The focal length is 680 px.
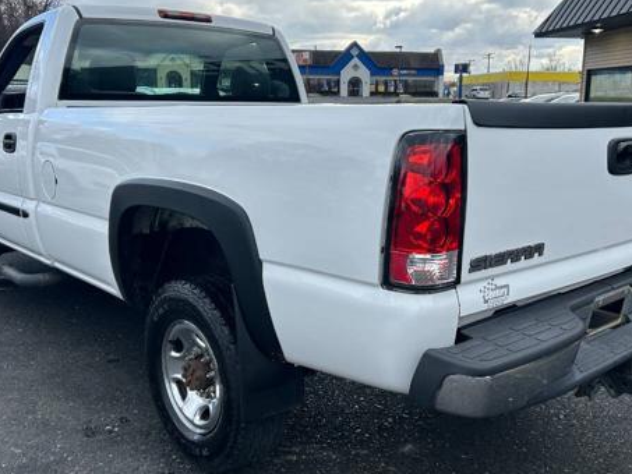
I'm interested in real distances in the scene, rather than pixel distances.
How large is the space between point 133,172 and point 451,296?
5.37 ft

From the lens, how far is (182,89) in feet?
14.1

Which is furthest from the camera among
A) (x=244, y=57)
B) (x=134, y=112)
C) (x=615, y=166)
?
(x=244, y=57)

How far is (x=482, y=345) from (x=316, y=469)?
1.27m

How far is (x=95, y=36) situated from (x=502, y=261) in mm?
2917

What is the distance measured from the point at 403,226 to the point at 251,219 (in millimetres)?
644

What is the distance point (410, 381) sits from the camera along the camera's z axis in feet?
6.80

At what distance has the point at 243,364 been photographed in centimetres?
258

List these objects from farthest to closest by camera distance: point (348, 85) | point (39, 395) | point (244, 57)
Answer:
point (348, 85) > point (244, 57) > point (39, 395)

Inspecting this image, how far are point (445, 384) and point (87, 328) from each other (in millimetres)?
3512

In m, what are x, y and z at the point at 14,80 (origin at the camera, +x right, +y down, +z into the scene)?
(-2.06, -1.07, 4.65)

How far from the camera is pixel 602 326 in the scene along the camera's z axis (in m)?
2.70

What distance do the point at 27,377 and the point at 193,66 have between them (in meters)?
2.16

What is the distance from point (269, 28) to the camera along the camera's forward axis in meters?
4.96

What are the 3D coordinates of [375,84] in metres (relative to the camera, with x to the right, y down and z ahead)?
(5.11, -12.98, 57.35)

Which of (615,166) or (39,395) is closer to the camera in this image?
(615,166)

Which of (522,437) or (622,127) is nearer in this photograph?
(622,127)

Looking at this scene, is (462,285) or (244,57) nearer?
(462,285)

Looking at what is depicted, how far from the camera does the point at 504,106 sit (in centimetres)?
215

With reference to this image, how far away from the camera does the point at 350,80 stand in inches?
2002

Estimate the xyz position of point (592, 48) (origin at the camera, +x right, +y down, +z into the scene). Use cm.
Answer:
(808, -553, 1962)

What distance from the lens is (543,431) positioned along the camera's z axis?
339 cm

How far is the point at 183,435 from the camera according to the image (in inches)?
118
